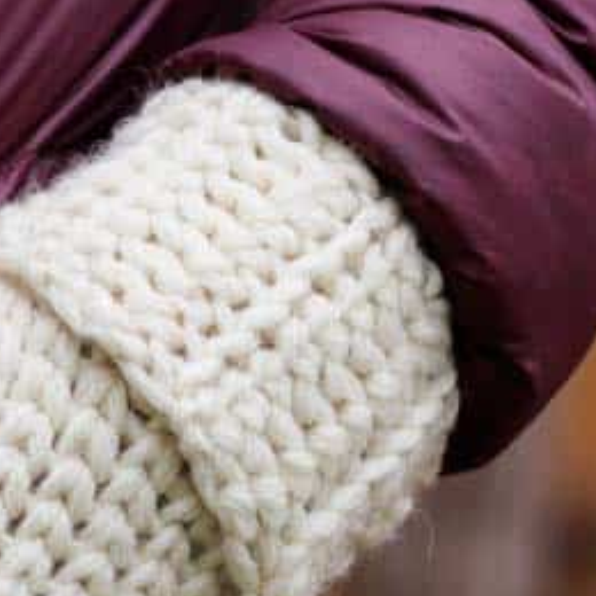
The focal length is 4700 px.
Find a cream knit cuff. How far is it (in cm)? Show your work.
Position in the image: (253, 326)
Opposite edges: (136, 113), (367, 542)
Span in pixels = √((367 − 136)² + (542 − 113)²) = 487 px
Actual span ≈ 9.7 cm
Distance from the camera = focal length × actual span / span in pixels = 4700 × 9.7 / 487 = 93.6 cm
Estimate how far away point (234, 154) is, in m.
0.94
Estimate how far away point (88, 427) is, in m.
0.92
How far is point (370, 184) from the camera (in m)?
0.94
